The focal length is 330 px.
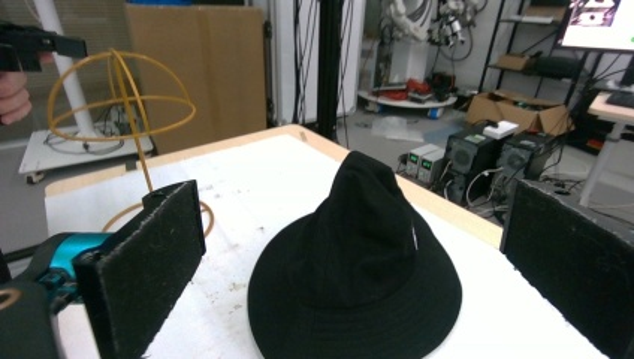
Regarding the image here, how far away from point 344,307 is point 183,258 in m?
0.26

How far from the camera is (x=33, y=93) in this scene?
6.976 ft

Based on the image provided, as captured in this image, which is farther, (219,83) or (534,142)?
(219,83)

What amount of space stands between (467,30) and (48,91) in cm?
358.0

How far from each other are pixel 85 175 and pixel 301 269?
1.886ft

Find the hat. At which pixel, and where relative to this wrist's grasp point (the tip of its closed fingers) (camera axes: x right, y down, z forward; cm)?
[359,284], offset (3.3, 9.4, 20.5)

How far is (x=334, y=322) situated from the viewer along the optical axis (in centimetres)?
30.8

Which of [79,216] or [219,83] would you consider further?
[219,83]

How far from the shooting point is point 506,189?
5.582 ft

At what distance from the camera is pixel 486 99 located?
2.58 metres

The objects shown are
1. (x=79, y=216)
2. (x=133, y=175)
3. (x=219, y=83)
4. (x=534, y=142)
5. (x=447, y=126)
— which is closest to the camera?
(x=79, y=216)

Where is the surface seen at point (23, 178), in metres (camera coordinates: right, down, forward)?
(-1.655, -0.008, 1.819)

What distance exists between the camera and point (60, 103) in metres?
2.23

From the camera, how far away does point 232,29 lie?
196.7cm

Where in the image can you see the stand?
(118,96)

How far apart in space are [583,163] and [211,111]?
2552 mm

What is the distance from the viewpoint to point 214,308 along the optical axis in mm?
367

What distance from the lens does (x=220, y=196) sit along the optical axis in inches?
22.55

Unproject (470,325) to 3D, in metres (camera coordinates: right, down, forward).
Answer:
(0.166, 0.157, 0.348)
